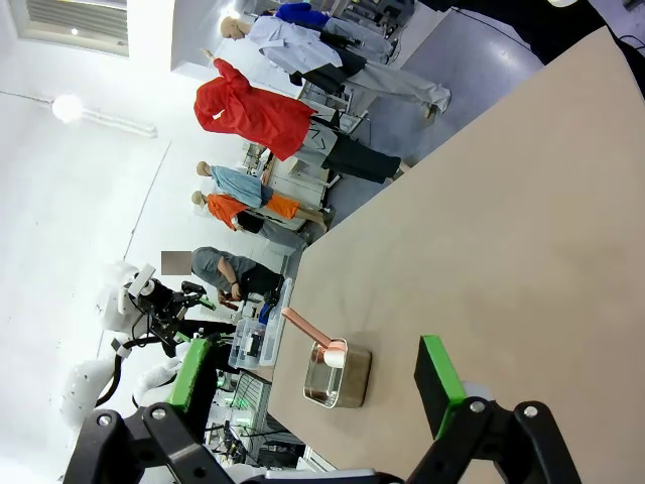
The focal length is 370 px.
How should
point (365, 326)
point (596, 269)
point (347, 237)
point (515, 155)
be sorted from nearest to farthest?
point (596, 269) → point (515, 155) → point (365, 326) → point (347, 237)

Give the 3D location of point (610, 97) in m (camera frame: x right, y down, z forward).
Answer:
(0.313, -0.165, 0.286)

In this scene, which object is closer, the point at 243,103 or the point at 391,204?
the point at 391,204

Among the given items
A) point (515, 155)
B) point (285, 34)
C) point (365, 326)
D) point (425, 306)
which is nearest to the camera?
point (515, 155)

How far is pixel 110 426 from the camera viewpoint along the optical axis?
0.079 m

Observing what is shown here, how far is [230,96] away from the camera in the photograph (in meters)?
2.022

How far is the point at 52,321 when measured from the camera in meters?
2.932

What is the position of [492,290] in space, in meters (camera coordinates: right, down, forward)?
(0.204, 0.051, 0.410)

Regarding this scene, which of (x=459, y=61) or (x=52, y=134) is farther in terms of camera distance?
(x=52, y=134)

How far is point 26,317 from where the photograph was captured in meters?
2.809

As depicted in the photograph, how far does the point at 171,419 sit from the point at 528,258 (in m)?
0.391

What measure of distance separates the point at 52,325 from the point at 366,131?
152.28 inches

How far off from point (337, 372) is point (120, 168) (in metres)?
3.651

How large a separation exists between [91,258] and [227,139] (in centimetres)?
198.0

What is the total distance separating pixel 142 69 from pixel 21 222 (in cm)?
207.2

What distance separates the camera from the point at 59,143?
3170 mm

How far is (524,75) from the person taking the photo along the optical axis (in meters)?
1.568

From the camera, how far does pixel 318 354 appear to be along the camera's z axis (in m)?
0.757

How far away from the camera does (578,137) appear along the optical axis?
32.7 centimetres

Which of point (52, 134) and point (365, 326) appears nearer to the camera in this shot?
point (365, 326)

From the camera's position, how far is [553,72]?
38.0cm

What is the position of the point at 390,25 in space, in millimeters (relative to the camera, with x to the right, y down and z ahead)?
(873, -2902, 4110)

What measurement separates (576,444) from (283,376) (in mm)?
950
